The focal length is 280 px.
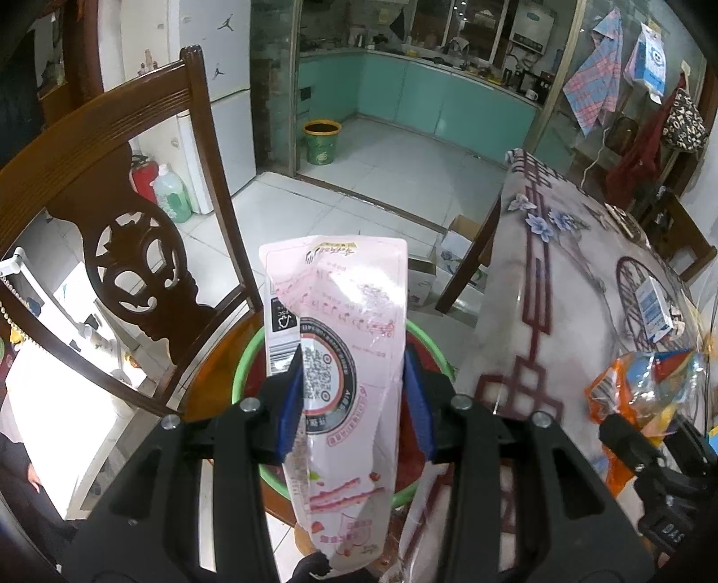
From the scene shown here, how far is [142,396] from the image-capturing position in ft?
1.121

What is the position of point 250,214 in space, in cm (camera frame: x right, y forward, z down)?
(-59.5, 142.2, -37.2)

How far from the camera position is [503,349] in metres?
0.239

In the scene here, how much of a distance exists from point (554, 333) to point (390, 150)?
2.164 meters

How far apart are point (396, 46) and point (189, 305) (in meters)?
3.075

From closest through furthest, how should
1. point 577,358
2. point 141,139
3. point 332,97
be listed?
point 577,358 → point 141,139 → point 332,97

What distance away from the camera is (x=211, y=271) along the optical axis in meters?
1.178

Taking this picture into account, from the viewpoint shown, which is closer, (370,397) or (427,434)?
(427,434)

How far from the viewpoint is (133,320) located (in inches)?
12.35

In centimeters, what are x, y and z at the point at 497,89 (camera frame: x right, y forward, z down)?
(122.0, 173.6, -167.0)

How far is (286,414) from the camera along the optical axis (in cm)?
7.6

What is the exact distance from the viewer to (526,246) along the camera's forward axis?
0.338m

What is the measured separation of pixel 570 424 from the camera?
0.187 metres

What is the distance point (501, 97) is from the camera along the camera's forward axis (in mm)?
1777

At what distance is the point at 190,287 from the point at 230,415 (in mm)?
426

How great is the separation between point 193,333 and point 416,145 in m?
2.373

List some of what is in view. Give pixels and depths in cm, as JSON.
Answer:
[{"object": "green bin", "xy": [321, 141], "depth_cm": 166.1}, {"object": "pink snack wrapper", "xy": [341, 314], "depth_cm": 11.4}]

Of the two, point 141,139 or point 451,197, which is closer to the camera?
point 141,139
